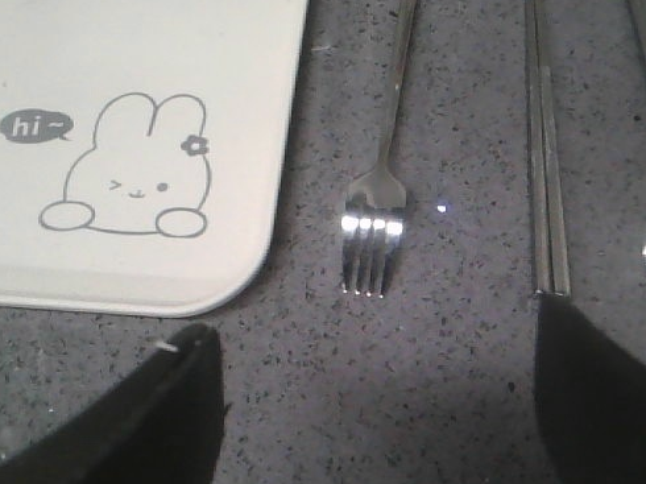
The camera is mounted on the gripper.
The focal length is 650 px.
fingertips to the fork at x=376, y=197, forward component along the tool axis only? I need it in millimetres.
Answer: roughly 156 mm
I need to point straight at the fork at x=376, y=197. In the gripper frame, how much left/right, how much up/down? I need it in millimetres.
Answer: left by 2 mm; down by 28 mm
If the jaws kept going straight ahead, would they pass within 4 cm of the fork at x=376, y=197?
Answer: yes
